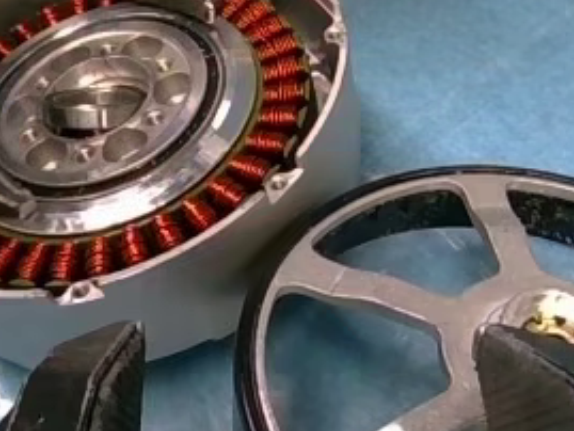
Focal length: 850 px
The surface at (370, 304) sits 5 in from the camera.
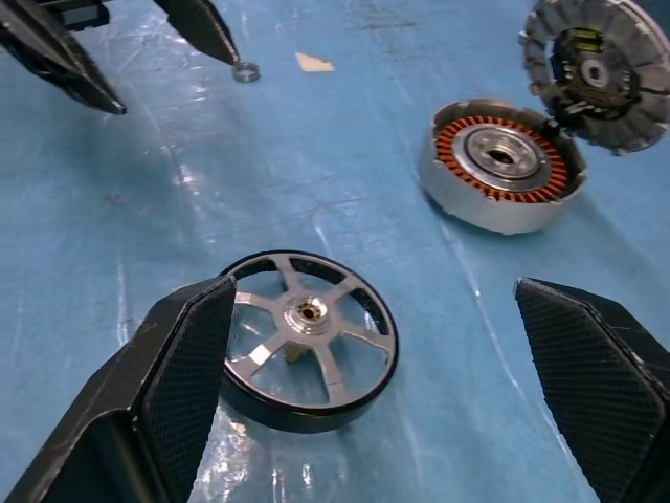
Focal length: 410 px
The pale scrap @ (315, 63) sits 13 in from the camera.
